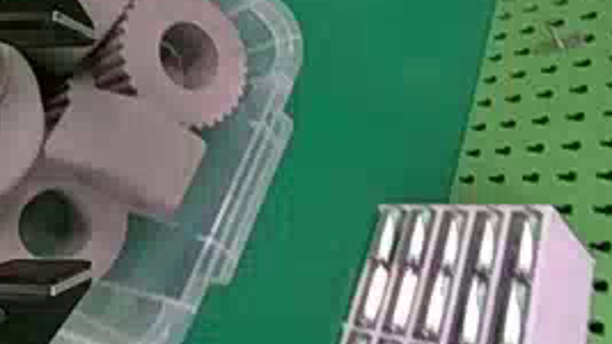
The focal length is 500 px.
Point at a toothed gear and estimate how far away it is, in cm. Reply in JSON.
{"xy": [182, 51], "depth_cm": 40.2}
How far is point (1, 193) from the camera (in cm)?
27.1
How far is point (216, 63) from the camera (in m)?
0.38
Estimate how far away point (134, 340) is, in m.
0.30
